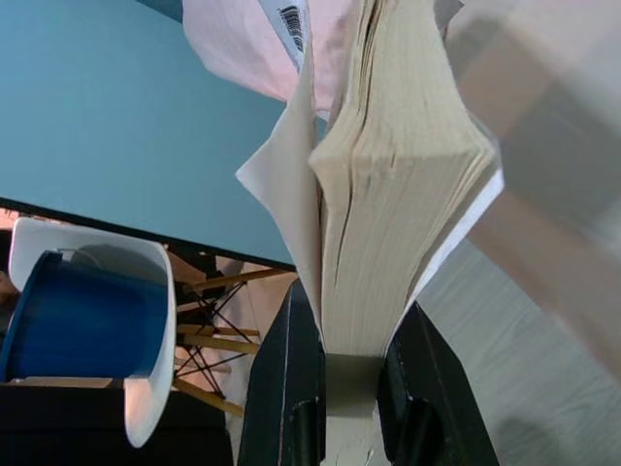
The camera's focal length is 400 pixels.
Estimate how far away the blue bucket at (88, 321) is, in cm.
89.7
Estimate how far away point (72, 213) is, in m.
0.805
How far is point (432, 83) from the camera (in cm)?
6.3
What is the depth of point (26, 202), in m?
0.765
